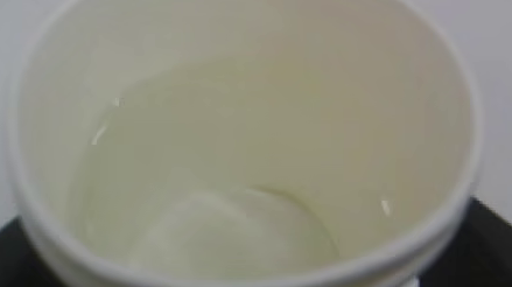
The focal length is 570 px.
* **the cup left-right relation to gripper:** left
* **tool-frame up/down offset to the cup (millimetres; use signs: + is up):** +39
* **end effector to the cup axial (millimetres):** 21
